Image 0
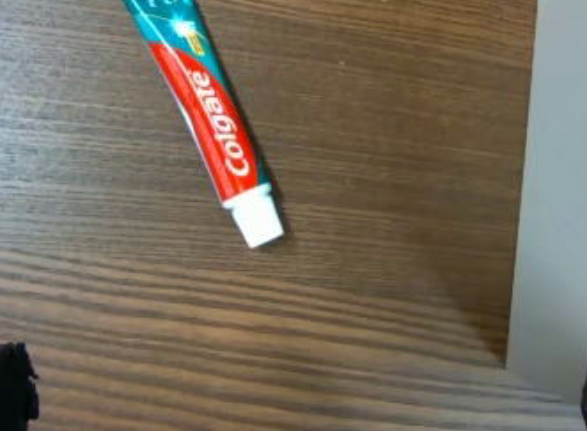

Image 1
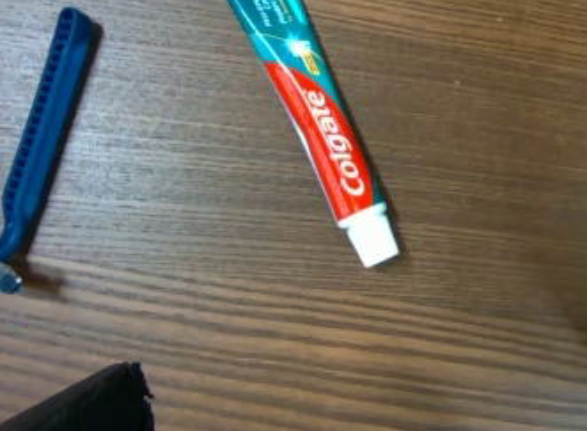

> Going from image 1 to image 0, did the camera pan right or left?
right
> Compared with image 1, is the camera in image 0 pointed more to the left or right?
right
